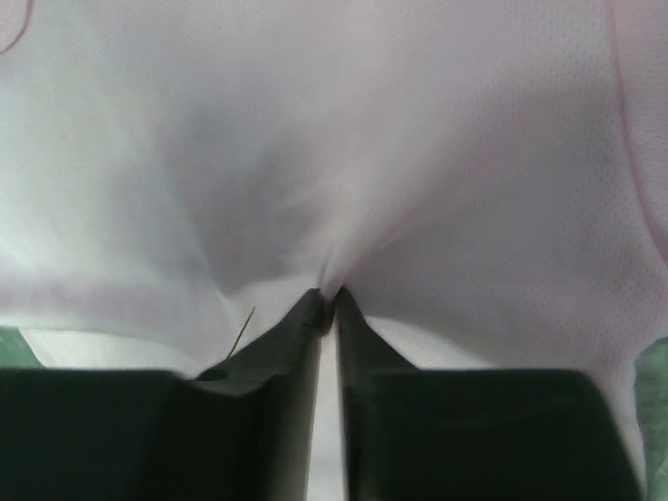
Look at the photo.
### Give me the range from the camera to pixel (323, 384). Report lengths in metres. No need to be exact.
0.18 m

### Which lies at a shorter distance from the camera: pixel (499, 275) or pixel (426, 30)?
pixel (426, 30)

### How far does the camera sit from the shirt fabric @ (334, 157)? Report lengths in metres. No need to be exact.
0.12 m

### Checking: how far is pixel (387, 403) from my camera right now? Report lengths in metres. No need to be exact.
0.03 m

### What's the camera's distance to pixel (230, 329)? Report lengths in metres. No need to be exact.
0.20 m

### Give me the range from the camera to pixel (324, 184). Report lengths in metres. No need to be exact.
0.13 m

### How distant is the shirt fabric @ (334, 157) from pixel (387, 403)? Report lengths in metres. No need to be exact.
0.10 m

